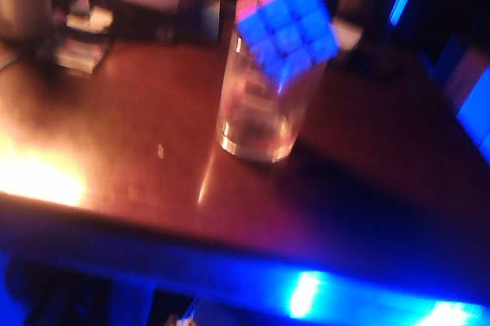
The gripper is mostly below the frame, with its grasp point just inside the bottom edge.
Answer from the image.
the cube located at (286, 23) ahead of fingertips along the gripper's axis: 23 cm
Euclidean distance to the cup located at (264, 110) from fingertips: 24 cm
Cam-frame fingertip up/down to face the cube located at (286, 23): Up
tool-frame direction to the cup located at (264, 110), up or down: Down
